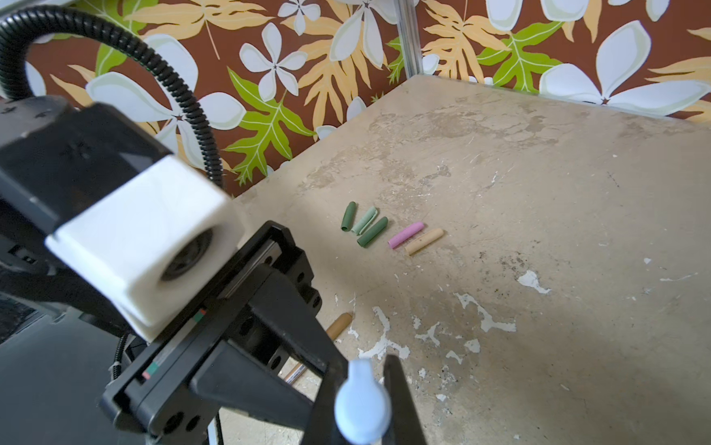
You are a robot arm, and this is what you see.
[INFO] measured depth of pixel 281,266: 158 millimetres
[INFO] Distance (pixel 627,127, pixel 220,73): 728 millimetres
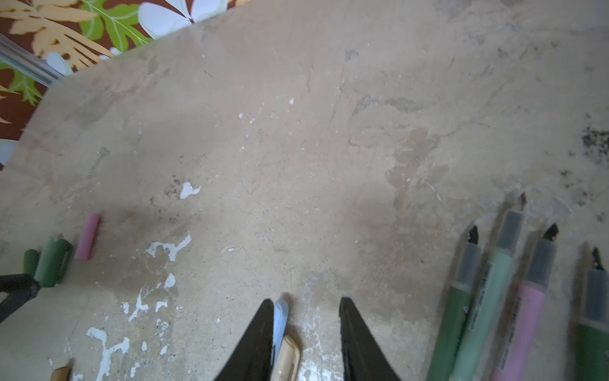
[INFO] measured depth of pixel 397,294: 160 millimetres
[INFO] Distance (pixel 50,74, pixel 470,166): 941 millimetres
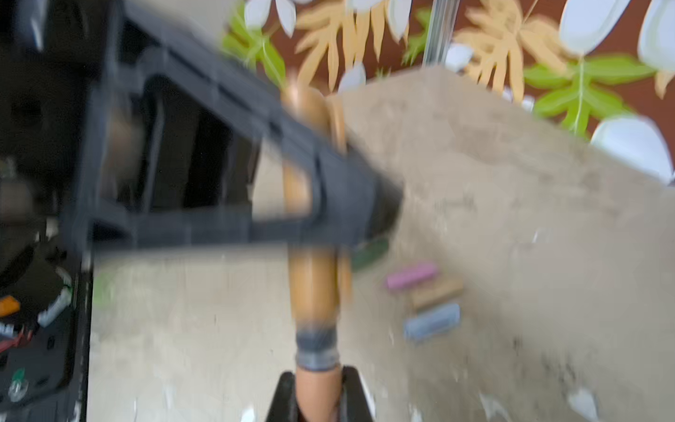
[INFO] measured depth of pixel 251,105: 74 millimetres
[INFO] Distance (pixel 671,268, pixel 251,105): 484 millimetres
